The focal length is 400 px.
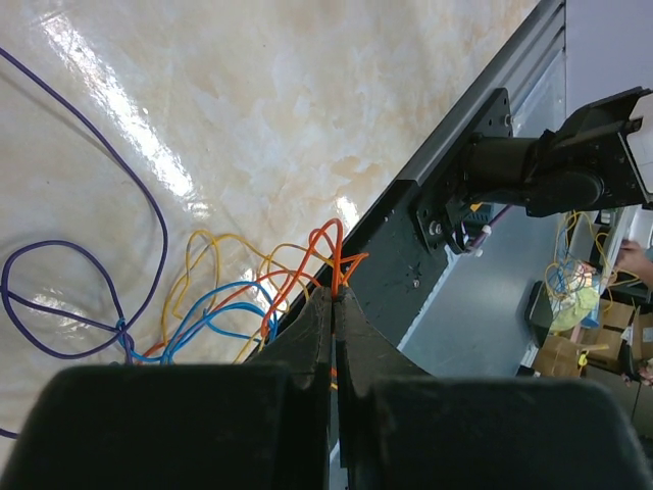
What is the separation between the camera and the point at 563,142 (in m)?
0.304

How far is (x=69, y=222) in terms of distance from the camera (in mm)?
160

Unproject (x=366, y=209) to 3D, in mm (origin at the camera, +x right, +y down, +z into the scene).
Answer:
(27, -27, 304)

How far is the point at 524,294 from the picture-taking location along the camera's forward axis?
64.3cm

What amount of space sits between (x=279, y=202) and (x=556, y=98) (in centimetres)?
52.0

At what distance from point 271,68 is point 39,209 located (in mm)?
131

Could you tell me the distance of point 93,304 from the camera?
0.174 meters

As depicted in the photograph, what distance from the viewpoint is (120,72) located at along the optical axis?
16.2cm

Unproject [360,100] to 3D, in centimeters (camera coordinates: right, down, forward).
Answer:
(2.0, -9.9, 27.3)

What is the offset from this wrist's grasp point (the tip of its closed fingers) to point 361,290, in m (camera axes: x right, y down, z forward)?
(0.022, 0.016, 0.164)

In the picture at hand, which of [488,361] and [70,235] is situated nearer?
[70,235]

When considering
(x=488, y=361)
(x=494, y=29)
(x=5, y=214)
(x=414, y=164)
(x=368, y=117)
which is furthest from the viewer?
(x=488, y=361)

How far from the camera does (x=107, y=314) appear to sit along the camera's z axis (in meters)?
0.179

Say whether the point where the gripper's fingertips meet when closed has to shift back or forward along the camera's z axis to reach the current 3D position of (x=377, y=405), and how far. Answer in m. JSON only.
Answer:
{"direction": "back", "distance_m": 0.116}

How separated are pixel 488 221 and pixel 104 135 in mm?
408

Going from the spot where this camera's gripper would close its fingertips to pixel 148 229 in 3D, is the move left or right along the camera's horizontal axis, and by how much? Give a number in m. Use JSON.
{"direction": "left", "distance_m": 0.086}

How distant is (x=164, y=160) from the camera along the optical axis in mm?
183

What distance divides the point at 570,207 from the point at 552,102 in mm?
331

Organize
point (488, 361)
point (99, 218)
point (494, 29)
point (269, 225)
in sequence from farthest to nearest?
point (488, 361)
point (494, 29)
point (269, 225)
point (99, 218)

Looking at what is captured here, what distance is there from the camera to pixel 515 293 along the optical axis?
1.994 ft

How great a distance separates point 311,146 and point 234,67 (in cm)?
6.8

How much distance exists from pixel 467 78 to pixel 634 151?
0.533ft

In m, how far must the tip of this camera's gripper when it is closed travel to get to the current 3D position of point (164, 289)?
0.096

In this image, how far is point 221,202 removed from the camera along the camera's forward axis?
21.0 cm

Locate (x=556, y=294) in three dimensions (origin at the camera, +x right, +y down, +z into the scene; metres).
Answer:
(0.422, 0.092, 0.742)

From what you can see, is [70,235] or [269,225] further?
[269,225]

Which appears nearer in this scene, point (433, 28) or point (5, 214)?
point (5, 214)
